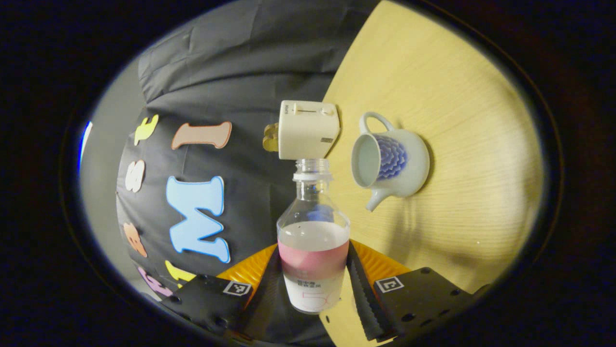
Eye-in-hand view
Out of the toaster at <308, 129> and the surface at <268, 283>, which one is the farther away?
It's the toaster at <308, 129>.
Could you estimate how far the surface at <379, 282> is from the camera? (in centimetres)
I'd estimate 5.9 centimetres.
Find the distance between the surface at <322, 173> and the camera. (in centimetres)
Roughly 11.2 centimetres from the viewpoint.
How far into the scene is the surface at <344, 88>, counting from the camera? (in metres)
The camera is 0.332 metres from the surface at <344, 88>.
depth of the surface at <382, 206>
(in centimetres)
21.3 centimetres or so.
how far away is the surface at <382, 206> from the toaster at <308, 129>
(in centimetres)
About 25.5 centimetres, straight-line.
